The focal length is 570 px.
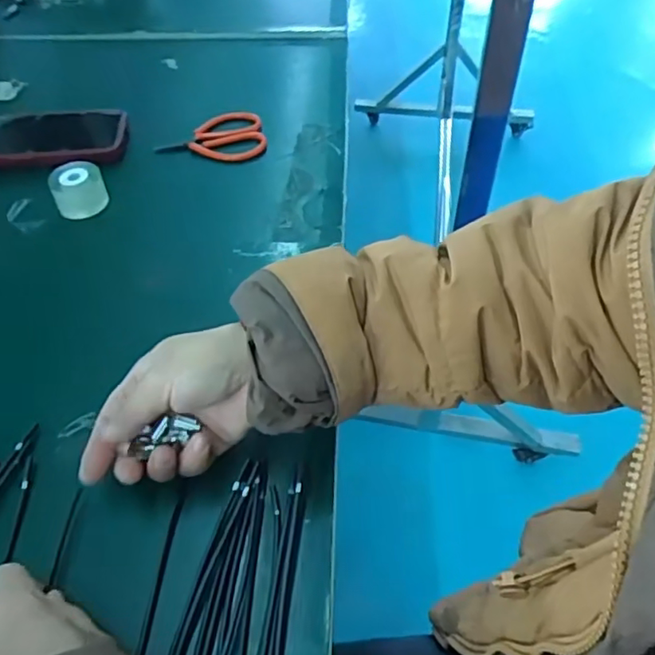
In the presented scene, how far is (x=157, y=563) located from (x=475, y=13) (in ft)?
8.055

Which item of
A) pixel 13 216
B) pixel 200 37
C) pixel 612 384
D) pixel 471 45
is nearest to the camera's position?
pixel 612 384

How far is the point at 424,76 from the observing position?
1754 millimetres

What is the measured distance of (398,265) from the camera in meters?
0.333

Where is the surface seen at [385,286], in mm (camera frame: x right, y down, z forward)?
(34, -24, 333)

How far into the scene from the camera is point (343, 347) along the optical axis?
0.313 meters

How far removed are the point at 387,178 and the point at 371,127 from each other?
19.2cm

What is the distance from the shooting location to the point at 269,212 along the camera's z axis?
0.559 meters

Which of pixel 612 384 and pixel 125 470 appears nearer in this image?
pixel 612 384

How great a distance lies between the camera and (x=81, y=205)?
1.783ft

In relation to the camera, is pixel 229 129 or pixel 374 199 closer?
pixel 229 129

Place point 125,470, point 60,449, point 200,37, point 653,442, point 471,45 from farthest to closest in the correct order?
point 471,45
point 200,37
point 60,449
point 125,470
point 653,442

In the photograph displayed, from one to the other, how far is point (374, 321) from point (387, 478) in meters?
0.835

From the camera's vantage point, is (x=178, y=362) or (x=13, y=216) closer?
(x=178, y=362)

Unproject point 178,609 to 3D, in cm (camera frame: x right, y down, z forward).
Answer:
(-8.8, 16.6, 33.4)

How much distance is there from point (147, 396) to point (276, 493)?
0.354 feet

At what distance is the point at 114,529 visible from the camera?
362 millimetres

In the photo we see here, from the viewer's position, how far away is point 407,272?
0.328 metres

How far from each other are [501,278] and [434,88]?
1.646 meters

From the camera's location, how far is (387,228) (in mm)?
2139

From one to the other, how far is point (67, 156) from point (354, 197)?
1.575 metres

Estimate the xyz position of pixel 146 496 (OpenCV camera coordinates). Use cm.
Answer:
(-11.9, 11.1, 37.4)

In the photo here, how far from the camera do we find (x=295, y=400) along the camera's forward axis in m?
0.316
